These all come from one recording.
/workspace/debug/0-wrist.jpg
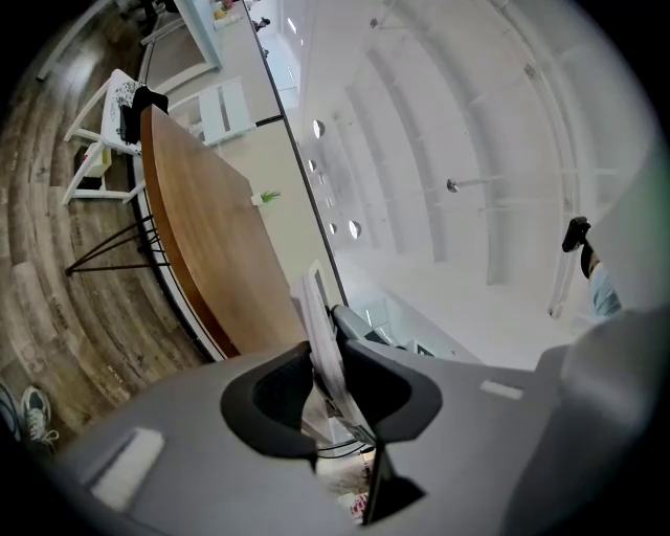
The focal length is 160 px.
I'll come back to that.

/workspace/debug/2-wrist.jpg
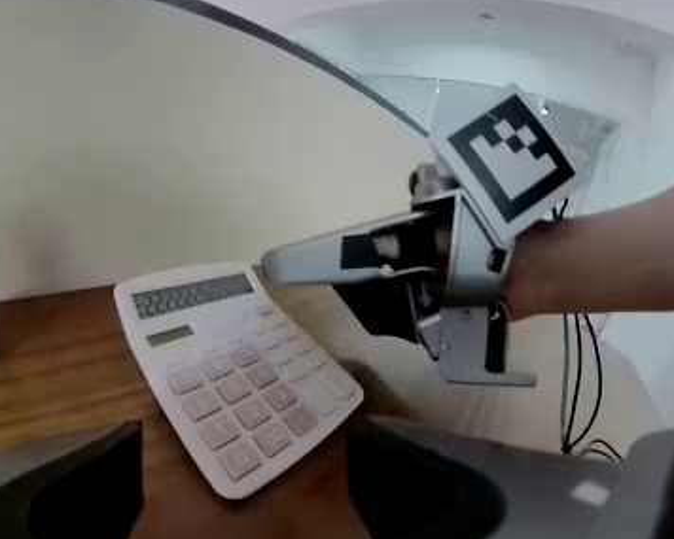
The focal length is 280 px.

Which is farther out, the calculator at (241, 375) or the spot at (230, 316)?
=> the spot at (230, 316)
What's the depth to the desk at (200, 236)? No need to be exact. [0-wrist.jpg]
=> about 9 inches
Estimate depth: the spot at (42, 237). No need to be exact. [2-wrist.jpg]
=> about 6 inches
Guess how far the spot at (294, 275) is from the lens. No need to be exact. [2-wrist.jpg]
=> about 7 inches
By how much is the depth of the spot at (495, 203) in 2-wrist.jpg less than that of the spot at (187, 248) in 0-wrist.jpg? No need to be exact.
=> 2 inches
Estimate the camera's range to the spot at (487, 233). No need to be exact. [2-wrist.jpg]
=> about 6 inches
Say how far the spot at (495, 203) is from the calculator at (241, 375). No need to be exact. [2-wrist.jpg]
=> about 6 inches
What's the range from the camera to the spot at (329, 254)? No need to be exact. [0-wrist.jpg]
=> about 33 inches
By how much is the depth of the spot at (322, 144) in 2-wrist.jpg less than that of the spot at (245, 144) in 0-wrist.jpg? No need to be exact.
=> 9 inches
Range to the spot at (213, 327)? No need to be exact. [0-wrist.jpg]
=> about 8 inches
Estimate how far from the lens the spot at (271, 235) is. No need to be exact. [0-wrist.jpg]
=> about 29 inches
